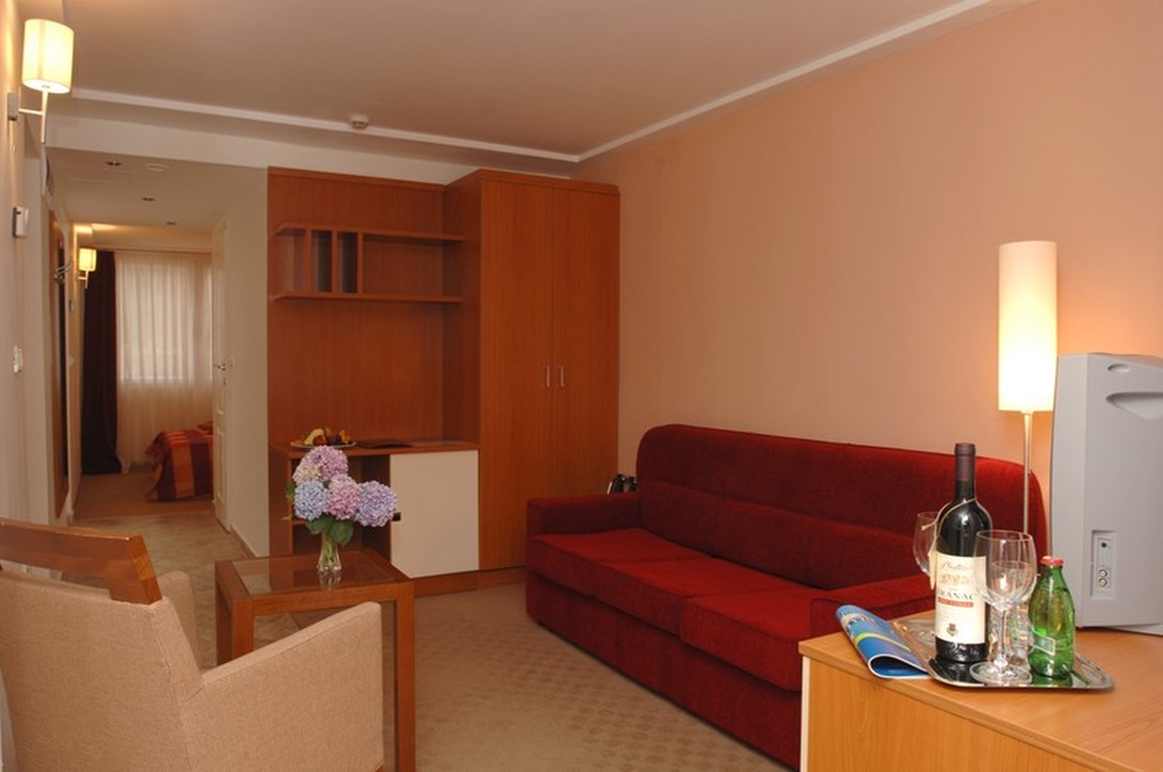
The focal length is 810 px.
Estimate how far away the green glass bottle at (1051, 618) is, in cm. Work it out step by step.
Edge pixels: (1051, 556), (1051, 680)
Physical size ≈ 17.7 cm
Apparent size = 680 - 556 = 124 px
Depth = focal length × physical size / apparent size = 810 × 17.7 / 124 = 115.6 cm
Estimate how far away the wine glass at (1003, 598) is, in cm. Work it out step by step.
Edge pixels: (1008, 530), (1000, 685)
Physical size ≈ 22.0 cm
Apparent size = √((1008 - 1000)² + (685 - 530)²) = 155 px
Depth = focal length × physical size / apparent size = 810 × 22.0 / 155 = 115.0 cm
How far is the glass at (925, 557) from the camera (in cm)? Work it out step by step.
Edge pixels: (936, 511), (933, 594)
Physical size ≈ 13.1 cm
Apparent size = √((936 - 933)² + (594 - 511)²) = 83 px
Depth = focal length × physical size / apparent size = 810 × 13.1 / 83 = 127.8 cm
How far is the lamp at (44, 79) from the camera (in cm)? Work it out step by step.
Edge pixels: (68, 26), (40, 142)
Physical size ≈ 32.6 cm
Apparent size = √((68 - 40)² + (142 - 26)²) = 119 px
Depth = focal length × physical size / apparent size = 810 × 32.6 / 119 = 221.9 cm
